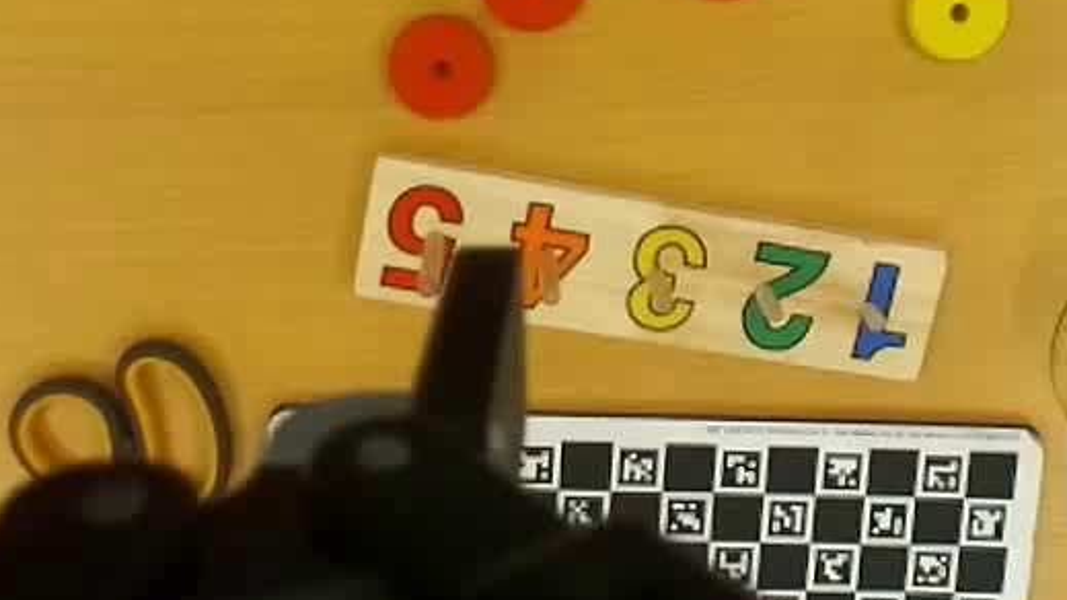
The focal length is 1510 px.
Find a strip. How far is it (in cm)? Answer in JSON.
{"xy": [603, 274], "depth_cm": 55.3}
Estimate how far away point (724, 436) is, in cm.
57.9
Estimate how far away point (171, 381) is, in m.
0.557
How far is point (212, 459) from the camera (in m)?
0.566
